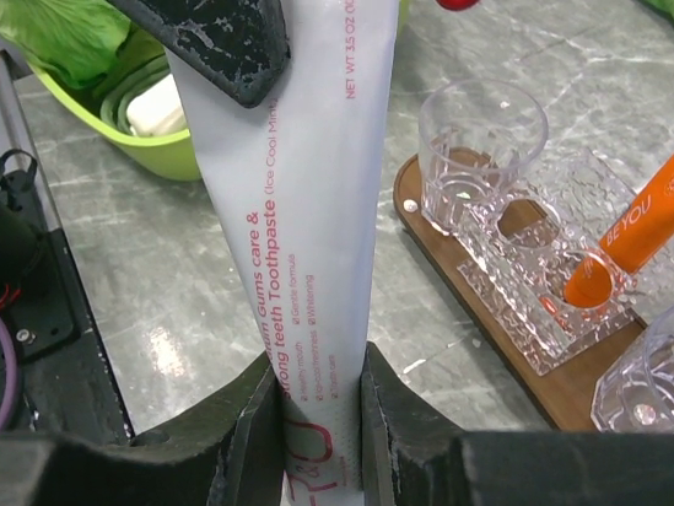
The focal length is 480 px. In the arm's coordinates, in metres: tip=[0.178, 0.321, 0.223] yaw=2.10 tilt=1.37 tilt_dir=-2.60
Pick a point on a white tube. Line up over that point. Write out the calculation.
White tube: at (296, 222)
Where the gripper would land: (324, 352)
Error right in the image ≈ 0.002 m
Error up in the image ≈ 0.003 m
Image right, in the arm's axes = (cos(yaw), sin(yaw)) = (cos(2.10), sin(2.10)) = (-0.505, 0.863)
Image up, in the arm's axes = (-sin(yaw), cos(yaw)) = (-0.863, -0.505)
Move = error right · image right + error up · image up = 0.002 · (-0.505, 0.863) + 0.003 · (-0.863, -0.505) = (-0.004, 0.000) m
Target = tip + move = (0.178, 0.321) + (-0.004, 0.000) = (0.174, 0.321) m
Length of the move = √((-0.004)² + 0.000²) = 0.004 m
Lined up before moving (within 0.02 m)? 0.004 < 0.02, so yes
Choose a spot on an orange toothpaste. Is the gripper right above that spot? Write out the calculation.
Orange toothpaste: at (658, 209)
Where the gripper would land: (324, 352)
Error right in the image ≈ 0.160 m
Error up in the image ≈ 0.097 m
Image right, in the arm's axes = (cos(yaw), sin(yaw)) = (cos(2.10), sin(2.10)) = (-0.505, 0.863)
Image up, in the arm's axes = (-sin(yaw), cos(yaw)) = (-0.863, -0.505)
Move = error right · image right + error up · image up = 0.160 · (-0.505, 0.863) + 0.097 · (-0.863, -0.505) = (-0.165, 0.089) m
Target = tip + move = (0.178, 0.321) + (-0.165, 0.089) = (0.013, 0.410) m
Length of the move = √((-0.165)² + 0.089²) = 0.187 m
Lined up (within 0.02 m)? 0.187 ≥ 0.02, so no
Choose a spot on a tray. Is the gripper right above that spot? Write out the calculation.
Tray: at (411, 209)
Where the gripper would land: (324, 352)
Error right in the image ≈ 0.047 m
Error up in the image ≈ 0.194 m
Image right, in the arm's axes = (cos(yaw), sin(yaw)) = (cos(2.10), sin(2.10)) = (-0.505, 0.863)
Image up, in the arm's axes = (-sin(yaw), cos(yaw)) = (-0.863, -0.505)
Move = error right · image right + error up · image up = 0.047 · (-0.505, 0.863) + 0.194 · (-0.863, -0.505) = (-0.191, -0.057) m
Target = tip + move = (0.178, 0.321) + (-0.191, -0.057) = (-0.013, 0.264) m
Length of the move = √((-0.191)² + (-0.057)²) = 0.199 m
Lined up (within 0.02 m)? 0.199 ≥ 0.02, so no
